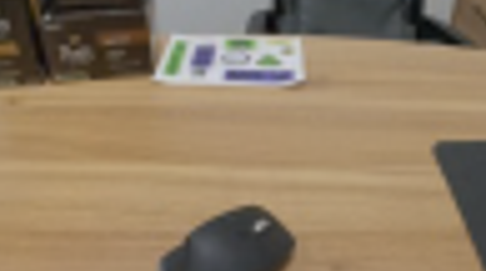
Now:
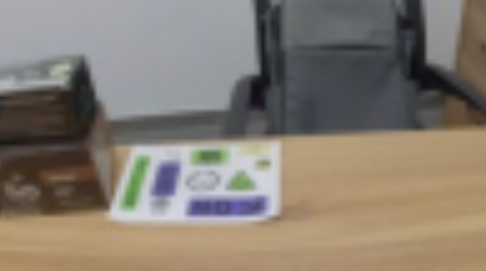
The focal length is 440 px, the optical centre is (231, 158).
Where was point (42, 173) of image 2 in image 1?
[99, 35]
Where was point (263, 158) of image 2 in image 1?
[287, 47]
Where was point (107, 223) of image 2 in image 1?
[152, 83]
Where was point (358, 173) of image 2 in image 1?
[368, 63]
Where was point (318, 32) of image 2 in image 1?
out of view
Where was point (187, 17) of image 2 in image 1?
out of view
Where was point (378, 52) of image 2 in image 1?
out of view
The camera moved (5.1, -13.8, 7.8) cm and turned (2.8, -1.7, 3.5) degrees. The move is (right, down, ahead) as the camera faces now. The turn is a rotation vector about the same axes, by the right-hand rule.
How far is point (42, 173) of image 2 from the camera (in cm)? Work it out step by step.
In image 1: (99, 35)
Lens distortion: too large to triangulate
Depth by eye ≈ 46.7 cm
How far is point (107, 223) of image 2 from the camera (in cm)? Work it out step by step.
In image 1: (152, 83)
Lens distortion: small
With the camera's turn undone = (152, 83) rotated by (-2.8, 1.7, -3.5) degrees = (162, 110)
Parallax in y = 110 - 223 = -113 px
Pixels from centre = 110 - 158 = -48 px
Depth = (focal length * move down - pixels from centre * move ahead) / parallax = (440 * (-13.8) - (-48) * 7.8) / (-113) = (-6072 - (-374.4)) / (-113) = -5697.6 / (-113) = 50.4 cm
